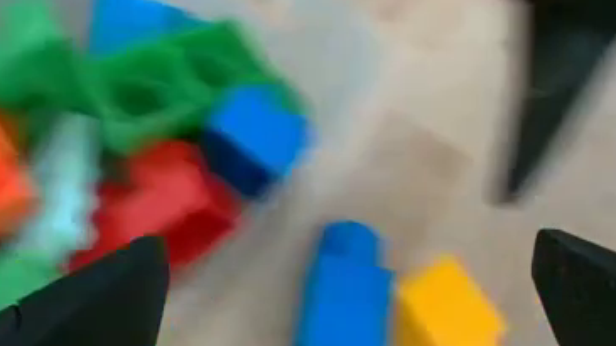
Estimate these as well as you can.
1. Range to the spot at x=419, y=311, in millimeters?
221 mm
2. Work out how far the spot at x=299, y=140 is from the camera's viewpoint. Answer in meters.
0.201 m
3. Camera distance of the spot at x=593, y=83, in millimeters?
164 mm
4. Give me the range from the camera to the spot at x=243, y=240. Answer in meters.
0.245 m
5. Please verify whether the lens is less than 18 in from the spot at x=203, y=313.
yes
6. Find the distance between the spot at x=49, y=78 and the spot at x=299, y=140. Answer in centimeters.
9.4 cm
